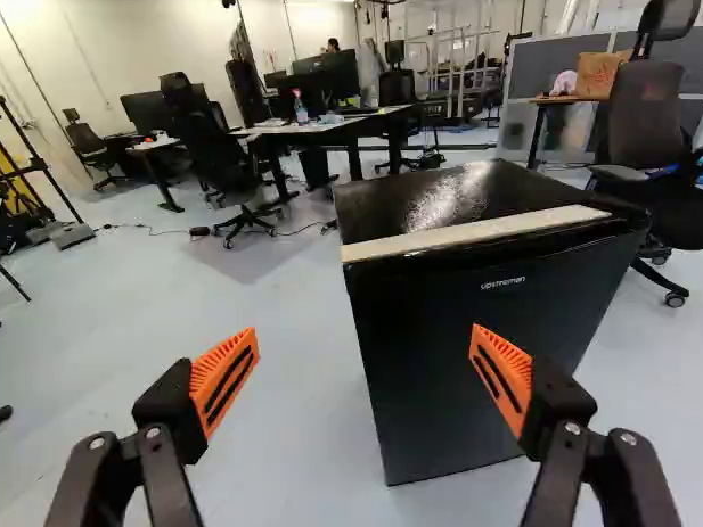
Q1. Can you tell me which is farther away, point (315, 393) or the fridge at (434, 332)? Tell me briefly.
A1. Of point (315, 393) and the fridge at (434, 332), the one farther from the camera is point (315, 393).

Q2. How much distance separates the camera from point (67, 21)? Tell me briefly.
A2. From where the picture was taken, point (67, 21) is about 400 cm away.

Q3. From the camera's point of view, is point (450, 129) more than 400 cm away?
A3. Yes.

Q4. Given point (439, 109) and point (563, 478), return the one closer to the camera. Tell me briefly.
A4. Comparing point (439, 109) with point (563, 478), the nearer to the camera is point (563, 478).

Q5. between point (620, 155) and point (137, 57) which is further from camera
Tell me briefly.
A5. Comparing how far point (620, 155) and point (137, 57) are from the camera, the farther is point (137, 57).

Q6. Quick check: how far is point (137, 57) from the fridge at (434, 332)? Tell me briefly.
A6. The fridge at (434, 332) lies at a distance from point (137, 57) of about 666 cm.

